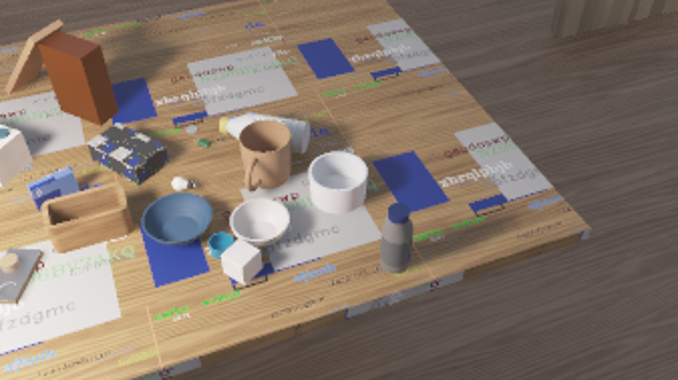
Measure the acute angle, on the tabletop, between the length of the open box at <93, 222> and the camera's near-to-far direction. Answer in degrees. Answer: 67
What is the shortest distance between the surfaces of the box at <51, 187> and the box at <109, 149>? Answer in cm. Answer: 6.0
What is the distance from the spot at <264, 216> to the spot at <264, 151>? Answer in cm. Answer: 14.3
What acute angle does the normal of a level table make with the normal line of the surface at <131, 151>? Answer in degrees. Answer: 1
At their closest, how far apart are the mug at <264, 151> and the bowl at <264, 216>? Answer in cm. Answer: 2.1
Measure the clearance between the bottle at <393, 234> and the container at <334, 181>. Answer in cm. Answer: 9.8
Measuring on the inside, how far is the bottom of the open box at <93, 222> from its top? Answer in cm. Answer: 4.5
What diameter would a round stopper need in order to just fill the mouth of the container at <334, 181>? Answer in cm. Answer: 8.5
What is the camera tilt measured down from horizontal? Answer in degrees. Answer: 44
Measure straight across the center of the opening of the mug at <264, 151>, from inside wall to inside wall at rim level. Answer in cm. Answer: 8.0
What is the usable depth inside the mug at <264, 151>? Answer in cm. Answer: 7.8
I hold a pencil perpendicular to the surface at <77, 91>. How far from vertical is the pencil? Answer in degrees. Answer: 90
